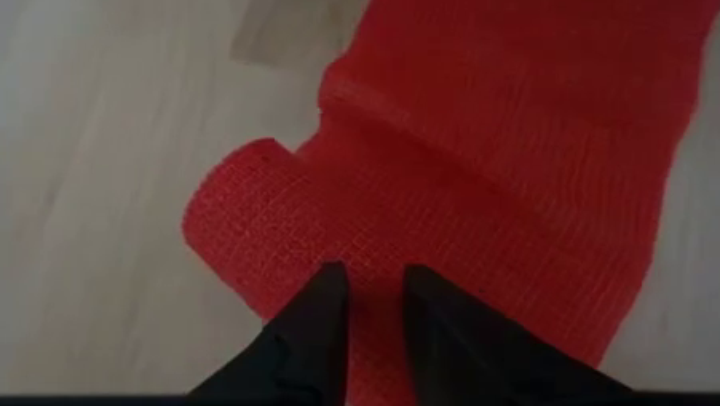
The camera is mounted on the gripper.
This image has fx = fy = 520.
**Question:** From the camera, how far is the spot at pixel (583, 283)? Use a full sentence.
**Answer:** Looking through the camera, the spot at pixel (583, 283) is about 126 mm away.

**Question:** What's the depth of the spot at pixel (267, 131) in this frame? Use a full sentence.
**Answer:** From the lens, the spot at pixel (267, 131) is about 159 mm away.

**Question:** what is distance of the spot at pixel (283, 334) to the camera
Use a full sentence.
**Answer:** From the lens, the spot at pixel (283, 334) is about 73 mm away.

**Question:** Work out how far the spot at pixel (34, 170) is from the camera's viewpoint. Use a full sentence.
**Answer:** Looking through the camera, the spot at pixel (34, 170) is about 163 mm away.

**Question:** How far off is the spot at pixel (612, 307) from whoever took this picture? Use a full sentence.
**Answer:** The depth of the spot at pixel (612, 307) is 127 mm.

